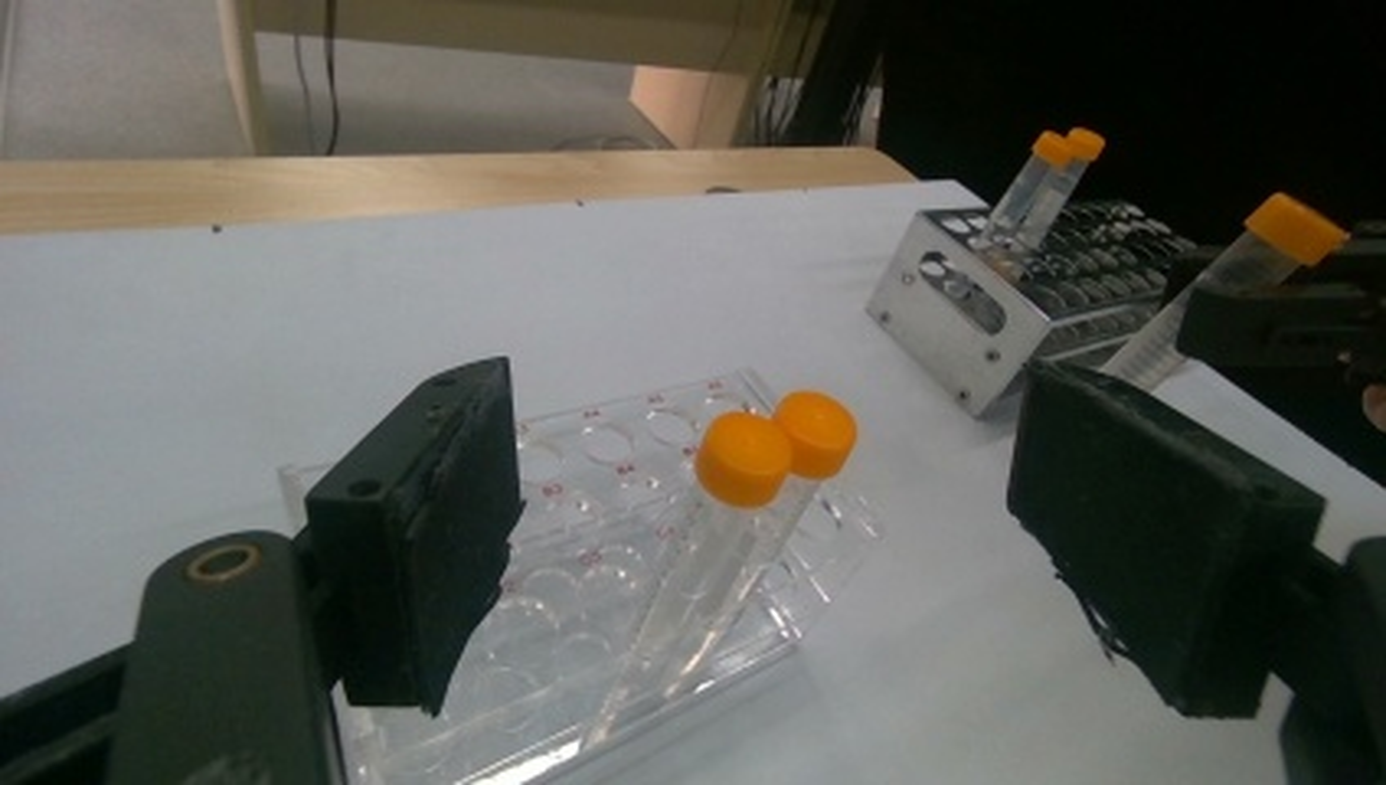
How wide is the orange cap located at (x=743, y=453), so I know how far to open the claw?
1.9 cm
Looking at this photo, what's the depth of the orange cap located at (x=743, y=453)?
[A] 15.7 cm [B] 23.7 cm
A
